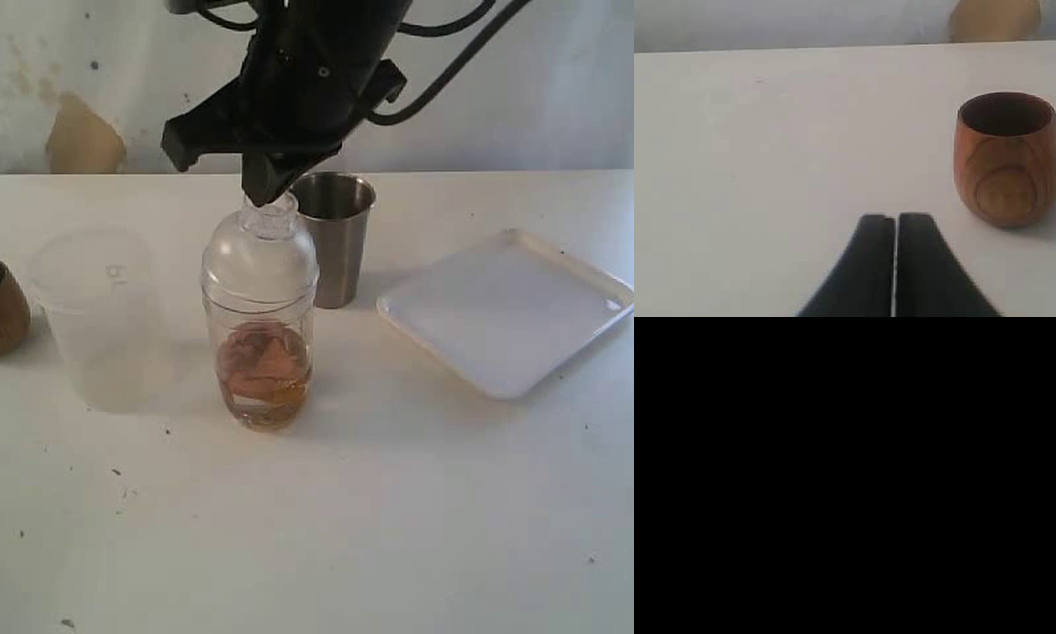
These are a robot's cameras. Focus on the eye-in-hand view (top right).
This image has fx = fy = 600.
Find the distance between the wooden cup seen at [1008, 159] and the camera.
386 millimetres
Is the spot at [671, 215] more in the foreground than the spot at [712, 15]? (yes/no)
yes
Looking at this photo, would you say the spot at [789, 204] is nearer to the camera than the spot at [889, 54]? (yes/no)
yes
